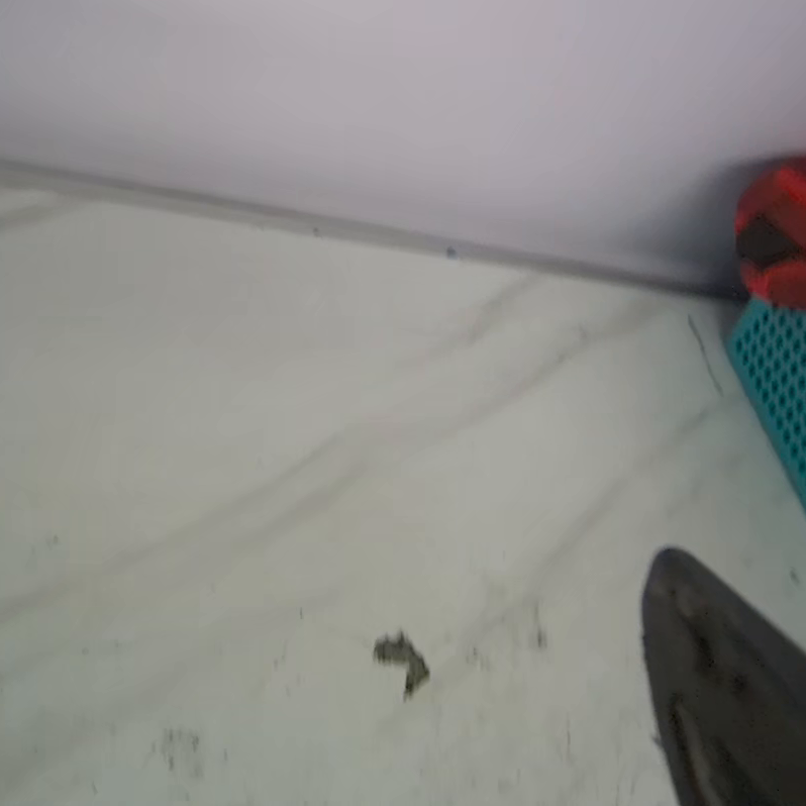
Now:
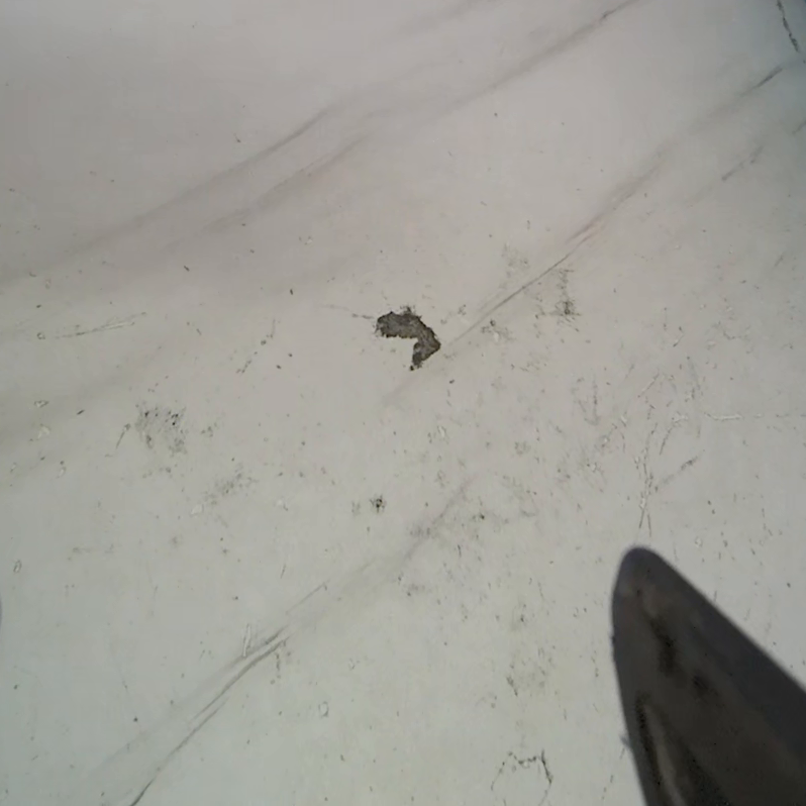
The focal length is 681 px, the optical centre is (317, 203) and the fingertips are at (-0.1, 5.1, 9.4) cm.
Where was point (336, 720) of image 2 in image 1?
out of view
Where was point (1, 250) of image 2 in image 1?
[58, 563]
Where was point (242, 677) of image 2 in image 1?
out of view
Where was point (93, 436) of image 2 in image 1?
[123, 758]
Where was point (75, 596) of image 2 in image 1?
out of view
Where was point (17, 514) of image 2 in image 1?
out of view
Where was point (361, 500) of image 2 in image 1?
out of view
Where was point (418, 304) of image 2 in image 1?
[410, 629]
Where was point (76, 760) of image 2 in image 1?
out of view
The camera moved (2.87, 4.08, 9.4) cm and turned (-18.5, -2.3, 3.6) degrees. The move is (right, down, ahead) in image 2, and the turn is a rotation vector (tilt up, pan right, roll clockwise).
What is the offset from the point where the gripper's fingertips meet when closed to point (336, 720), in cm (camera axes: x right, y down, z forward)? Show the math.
In image 1: out of view, so can't triangulate
Depth ≈ 26.0 cm
Right of the camera ≈ 0.7 cm
Down from the camera ≈ 18.5 cm
From the fingertips = (right, down, depth) − fingertips = (0.7, 18.5, 26.0) − (-0.1, 5.1, 9.4) = (0.8, 13.4, 16.6) cm
Is that point where the fingertips would close? no
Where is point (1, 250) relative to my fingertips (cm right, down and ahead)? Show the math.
In image 1: (58, 563)
Lens distortion: small
Corrected for the turn = (58, 563) rotated by (18.5, 2.3, -3.6) degrees = (128, 325)
Parallax in x = 128 − 1 = 127 px
Pixels from centre = 128 − 317 = -189 px
Depth = (focal length × move right − pixels from centre × move ahead) / parallax = (681 × 2.87 − (-189) × 9.4) / 127 = (1954.47 − (-1776.6)) / 127 = 3731.07 / 127 = 29.4 cm
Right of the camera = (x − centre x) × depth / focal length = (1 − 317) × 29.4 / 681 = -13.6 cm
Down from the camera = (y − centre y) × depth / focal length = (250 − 203) × 29.4 / 681 = 2.0 cm
From the fingertips = (right, down, depth) − fingertips = (-13.6, 2.0, 29.4) − (-0.1, 5.1, 9.4) = (-13.5, -3.1, 20.0) cm
Is that point where the fingertips would close? no
